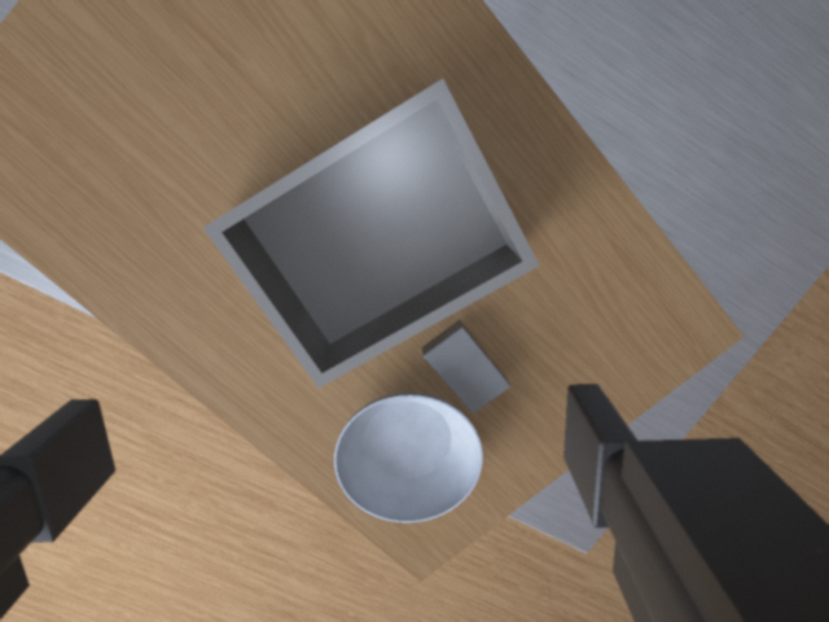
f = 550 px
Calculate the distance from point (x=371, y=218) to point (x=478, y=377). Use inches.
5
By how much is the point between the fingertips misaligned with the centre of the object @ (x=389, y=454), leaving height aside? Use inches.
6
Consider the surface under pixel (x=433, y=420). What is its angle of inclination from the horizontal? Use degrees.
0
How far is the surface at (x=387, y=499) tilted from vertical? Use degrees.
35
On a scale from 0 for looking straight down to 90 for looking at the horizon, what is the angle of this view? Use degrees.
19
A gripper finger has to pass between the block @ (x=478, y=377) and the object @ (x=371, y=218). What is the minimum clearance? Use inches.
1
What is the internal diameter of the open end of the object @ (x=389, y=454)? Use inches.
4
